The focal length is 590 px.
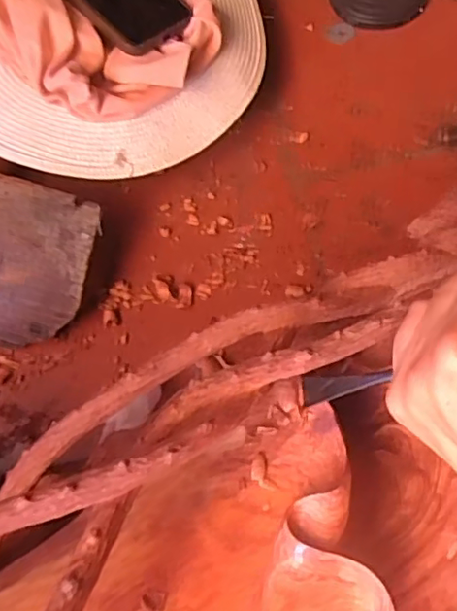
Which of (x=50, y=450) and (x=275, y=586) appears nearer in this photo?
(x=275, y=586)

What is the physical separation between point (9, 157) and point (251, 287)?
0.23 m

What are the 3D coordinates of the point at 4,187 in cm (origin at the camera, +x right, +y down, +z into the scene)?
(-18.6, -9.9, 49.8)

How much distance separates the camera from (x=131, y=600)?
0.23 m

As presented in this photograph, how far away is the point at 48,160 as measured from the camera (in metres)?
0.49

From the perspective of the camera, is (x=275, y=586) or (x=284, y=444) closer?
(x=275, y=586)

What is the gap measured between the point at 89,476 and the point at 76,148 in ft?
1.15

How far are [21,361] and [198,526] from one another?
320mm

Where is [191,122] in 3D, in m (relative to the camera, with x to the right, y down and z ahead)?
(-0.033, -0.162, 0.512)

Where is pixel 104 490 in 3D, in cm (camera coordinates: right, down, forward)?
(-4.2, 6.3, 21.3)

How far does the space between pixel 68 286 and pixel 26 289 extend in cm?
3.5

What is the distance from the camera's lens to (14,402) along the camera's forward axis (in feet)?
1.69

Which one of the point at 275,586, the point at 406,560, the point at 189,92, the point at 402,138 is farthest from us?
the point at 402,138

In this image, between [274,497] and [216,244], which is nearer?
[274,497]

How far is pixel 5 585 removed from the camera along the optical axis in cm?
25.7

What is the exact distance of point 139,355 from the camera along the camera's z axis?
1.694 feet

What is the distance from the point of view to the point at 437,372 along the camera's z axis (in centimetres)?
17.5

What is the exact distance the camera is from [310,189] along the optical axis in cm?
55.6

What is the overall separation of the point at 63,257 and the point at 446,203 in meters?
0.31

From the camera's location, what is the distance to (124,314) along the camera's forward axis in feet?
1.73

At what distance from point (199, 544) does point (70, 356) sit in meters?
0.31

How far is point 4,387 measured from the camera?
1.697ft

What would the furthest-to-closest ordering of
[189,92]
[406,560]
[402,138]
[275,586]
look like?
[402,138] > [189,92] > [406,560] > [275,586]
